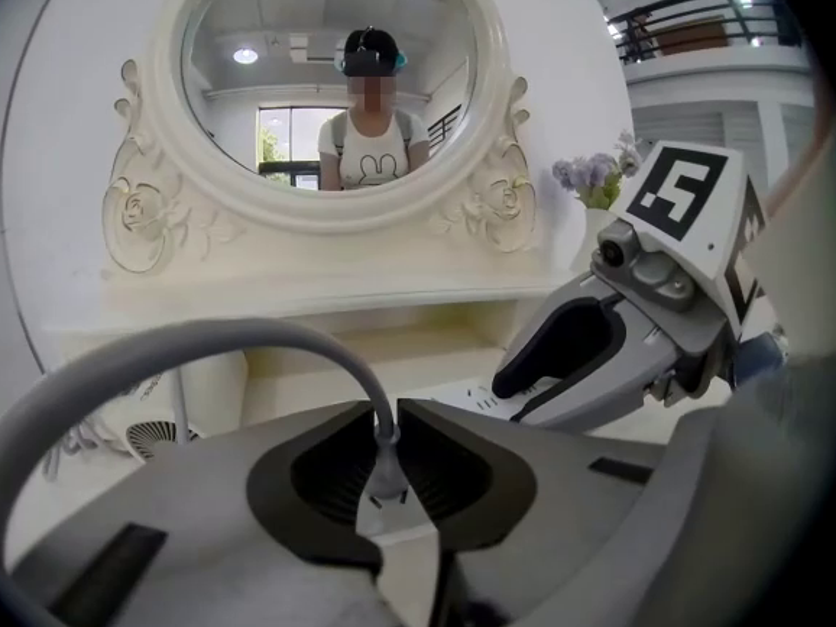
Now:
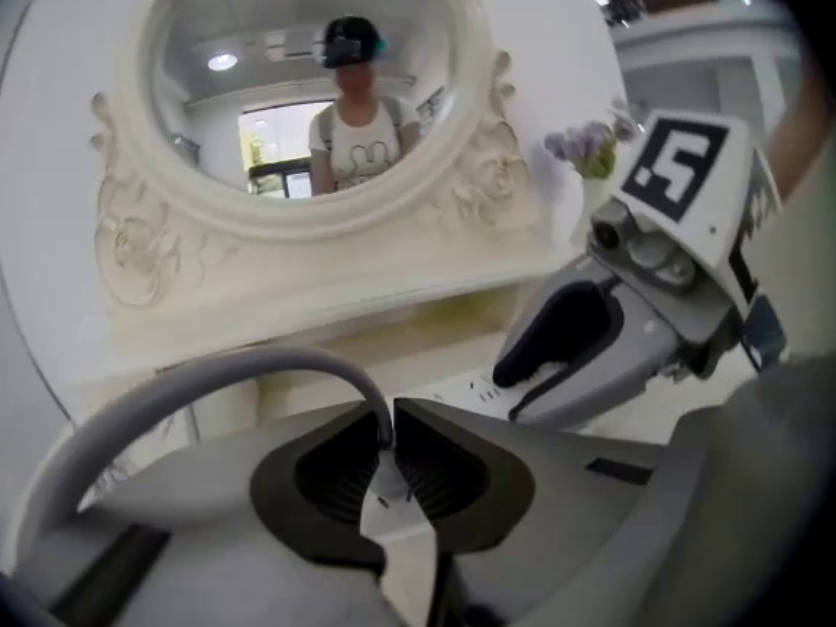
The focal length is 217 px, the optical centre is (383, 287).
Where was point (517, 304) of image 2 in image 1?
[514, 323]
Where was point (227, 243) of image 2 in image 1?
[235, 225]
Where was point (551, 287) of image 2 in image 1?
[555, 302]
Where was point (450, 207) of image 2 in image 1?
[458, 220]
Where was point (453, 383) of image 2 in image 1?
[452, 388]
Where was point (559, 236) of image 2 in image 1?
[559, 262]
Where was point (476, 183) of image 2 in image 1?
[485, 200]
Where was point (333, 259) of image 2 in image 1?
[339, 256]
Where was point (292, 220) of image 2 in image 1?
[304, 211]
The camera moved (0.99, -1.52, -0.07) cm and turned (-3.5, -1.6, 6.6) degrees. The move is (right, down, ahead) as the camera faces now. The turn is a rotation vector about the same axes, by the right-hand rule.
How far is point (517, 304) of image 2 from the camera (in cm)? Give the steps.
In image 1: (514, 323)
Lens distortion: too large to triangulate
Depth by eye ≈ 23.5 cm
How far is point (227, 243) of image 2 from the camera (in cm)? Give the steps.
In image 1: (235, 225)
Lens distortion: too large to triangulate
Depth by eye ≈ 23.2 cm
